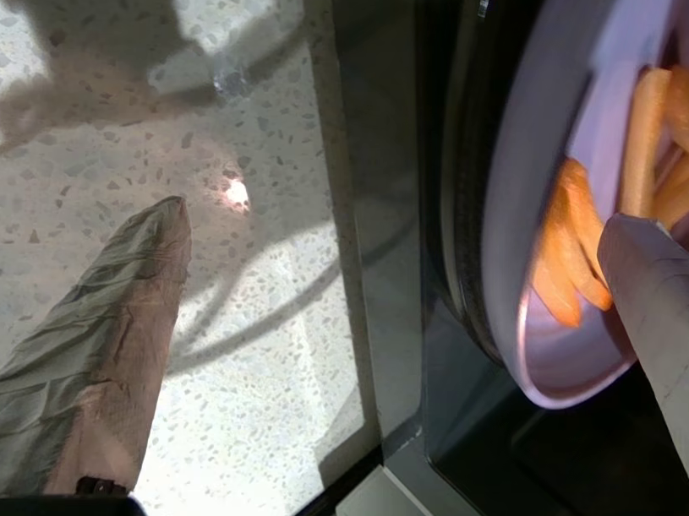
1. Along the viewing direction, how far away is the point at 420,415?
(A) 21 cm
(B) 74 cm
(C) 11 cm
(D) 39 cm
A
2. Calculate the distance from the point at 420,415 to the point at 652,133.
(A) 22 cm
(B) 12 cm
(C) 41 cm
B
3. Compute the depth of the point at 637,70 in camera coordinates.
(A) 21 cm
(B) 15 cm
B
